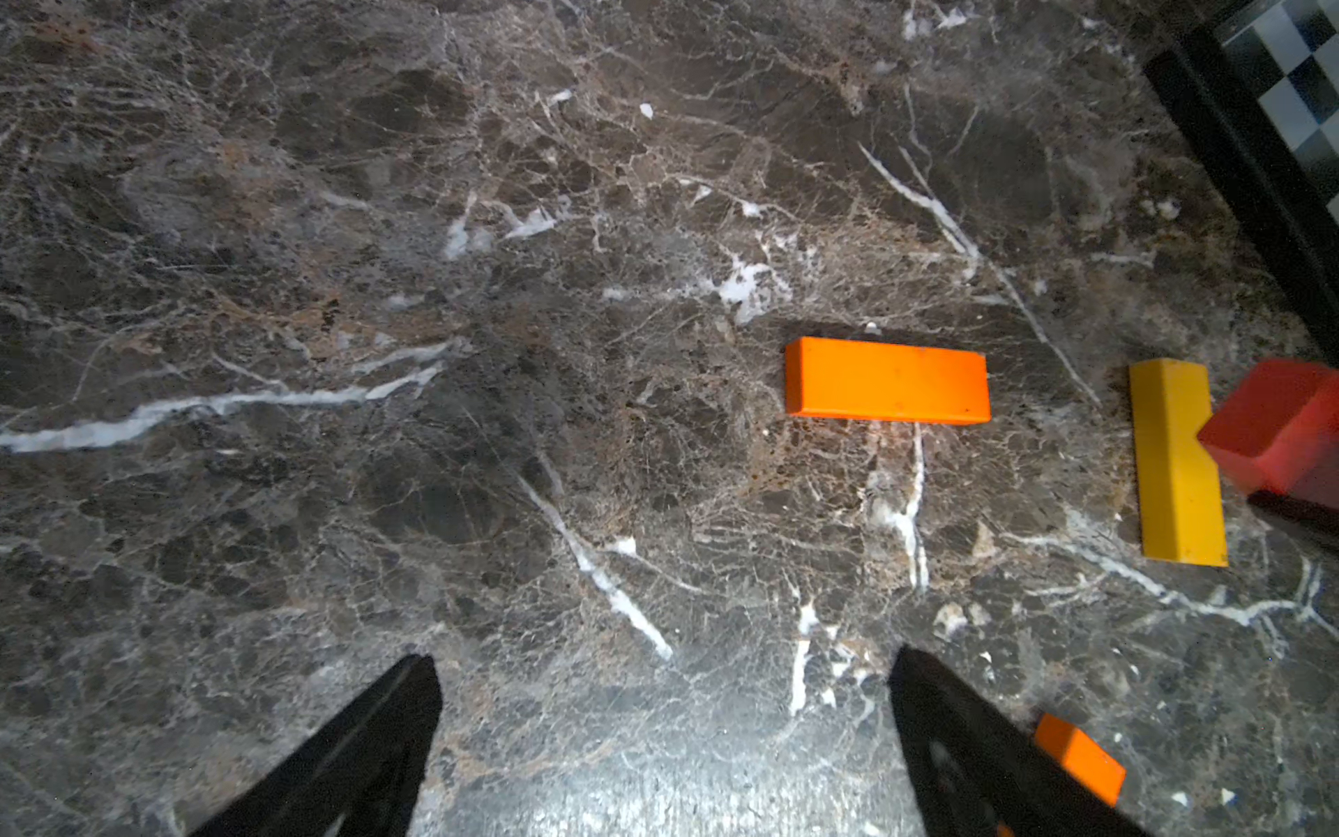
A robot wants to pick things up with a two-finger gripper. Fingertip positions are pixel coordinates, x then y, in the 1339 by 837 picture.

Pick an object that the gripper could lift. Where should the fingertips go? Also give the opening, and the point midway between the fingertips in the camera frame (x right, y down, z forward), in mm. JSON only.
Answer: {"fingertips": [[877, 328], [883, 449]], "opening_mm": 51, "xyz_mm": [98, -8, 206]}

